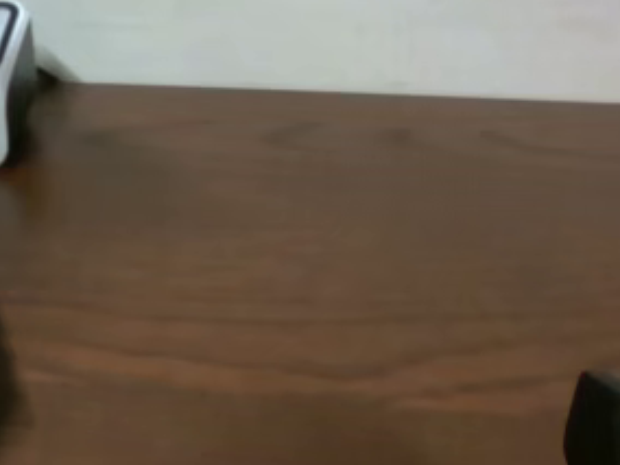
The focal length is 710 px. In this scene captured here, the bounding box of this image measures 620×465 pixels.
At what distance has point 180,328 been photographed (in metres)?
0.353

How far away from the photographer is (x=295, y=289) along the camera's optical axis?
38.8 cm

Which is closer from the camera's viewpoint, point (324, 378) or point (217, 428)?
point (217, 428)

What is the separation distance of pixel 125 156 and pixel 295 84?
178 millimetres

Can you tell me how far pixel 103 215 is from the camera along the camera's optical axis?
0.430 m

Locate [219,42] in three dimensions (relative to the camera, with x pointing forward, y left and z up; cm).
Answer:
(58.0, 7.6, 15.9)

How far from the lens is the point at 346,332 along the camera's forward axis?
0.364 m

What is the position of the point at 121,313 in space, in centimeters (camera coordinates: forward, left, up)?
(35.7, 9.7, -4.2)

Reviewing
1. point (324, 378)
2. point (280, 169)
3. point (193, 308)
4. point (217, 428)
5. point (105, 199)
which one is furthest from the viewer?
point (280, 169)

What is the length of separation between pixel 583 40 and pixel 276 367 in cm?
40.6

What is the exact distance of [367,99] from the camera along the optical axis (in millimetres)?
603

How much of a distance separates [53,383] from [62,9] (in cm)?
36.3

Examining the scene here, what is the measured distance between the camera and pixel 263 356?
343mm

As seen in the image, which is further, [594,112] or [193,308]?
[594,112]

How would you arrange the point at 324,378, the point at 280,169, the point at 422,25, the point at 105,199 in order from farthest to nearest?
the point at 422,25
the point at 280,169
the point at 105,199
the point at 324,378

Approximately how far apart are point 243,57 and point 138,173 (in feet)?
0.552

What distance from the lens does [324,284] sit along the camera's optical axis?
394 millimetres

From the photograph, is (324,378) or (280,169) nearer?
(324,378)

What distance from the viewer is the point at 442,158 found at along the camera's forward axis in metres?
0.526

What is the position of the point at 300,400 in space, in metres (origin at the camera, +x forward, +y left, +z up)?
(0.324, 0.006, -0.074)

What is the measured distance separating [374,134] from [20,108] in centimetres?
26.3

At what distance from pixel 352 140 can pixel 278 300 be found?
0.194m

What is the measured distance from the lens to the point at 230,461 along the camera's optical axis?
292mm
